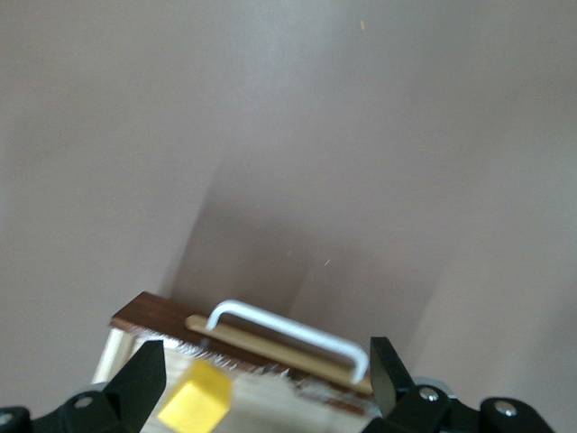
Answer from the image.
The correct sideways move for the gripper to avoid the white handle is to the right.
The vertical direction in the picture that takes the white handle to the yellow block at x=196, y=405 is down.
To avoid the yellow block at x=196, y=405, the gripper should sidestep right.
